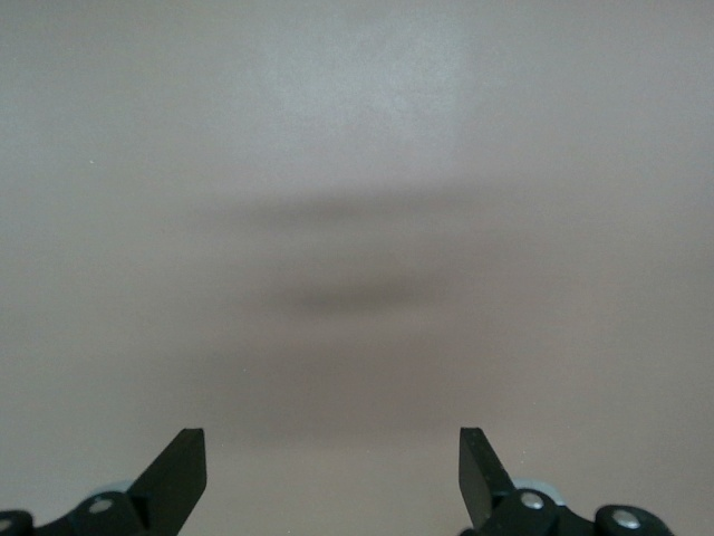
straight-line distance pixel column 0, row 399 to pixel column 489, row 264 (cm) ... 61.8
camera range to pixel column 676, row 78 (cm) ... 42.2
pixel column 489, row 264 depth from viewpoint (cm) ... 48.1
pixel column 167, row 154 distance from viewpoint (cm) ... 44.6
